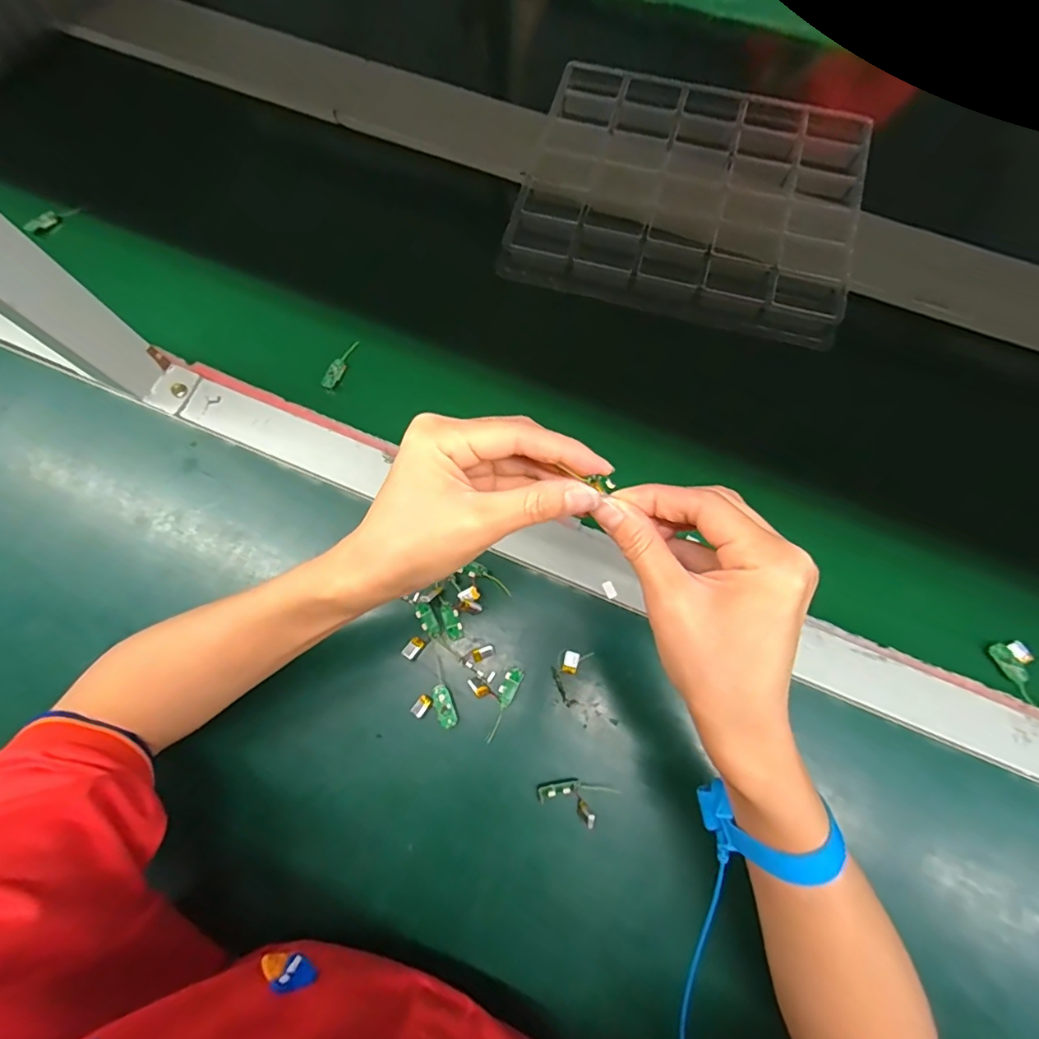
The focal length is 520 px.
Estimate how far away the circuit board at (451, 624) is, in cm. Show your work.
Edges: (444, 602), (456, 640)
Physical size: about 3.0 cm
Size in pixels = sqrt((456 - 444)^2 + (640 - 602)^2) = 40 px
Distance from the camera = focal length * physical size / size in pixels = 520 * 3.0 / 40 = 39.0 cm
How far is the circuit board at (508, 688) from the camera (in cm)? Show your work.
Edges: (520, 669), (500, 709)
Physical size: about 3.1 cm
Size in pixels = sqrt((520 - 500)^2 + (709 - 669)^2) = 45 px
Distance from the camera = focal length * physical size / size in pixels = 520 * 3.1 / 45 = 35.8 cm
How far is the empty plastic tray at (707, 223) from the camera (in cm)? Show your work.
Edges: (525, 172), (854, 239)
Physical size: about 31.3 cm
Size in pixels = sqrt((854 - 525)^2 + (239 - 172)^2) = 336 px
Distance from the camera = focal length * physical size / size in pixels = 520 * 31.3 / 336 = 48.4 cm
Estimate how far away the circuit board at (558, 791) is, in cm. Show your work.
Edges: (536, 794), (579, 782)
Physical size: about 3.0 cm
Size in pixels = sqrt((579 - 536)^2 + (794 - 782)^2) = 45 px
Distance from the camera = focal length * physical size / size in pixels = 520 * 3.0 / 45 = 34.7 cm
